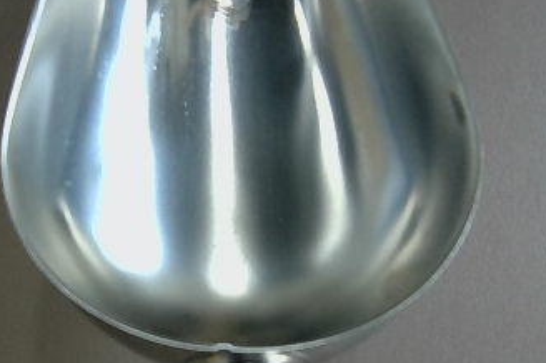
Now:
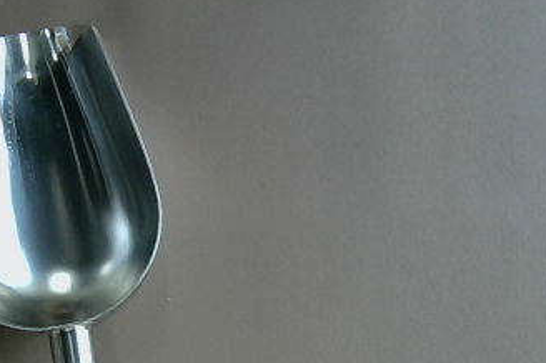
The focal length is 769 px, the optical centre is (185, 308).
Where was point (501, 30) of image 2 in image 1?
out of view
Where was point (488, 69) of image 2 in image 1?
out of view
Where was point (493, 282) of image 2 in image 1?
out of view
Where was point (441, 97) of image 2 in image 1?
out of view
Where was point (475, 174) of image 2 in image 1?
out of view
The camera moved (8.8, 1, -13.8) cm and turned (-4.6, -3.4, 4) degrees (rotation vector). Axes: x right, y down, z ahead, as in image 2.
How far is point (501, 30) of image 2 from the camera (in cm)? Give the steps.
In image 1: out of view, so can't triangulate
Depth by eye ≈ 36.6 cm
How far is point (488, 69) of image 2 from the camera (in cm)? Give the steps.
In image 1: out of view, so can't triangulate
Depth by eye ≈ 36.6 cm
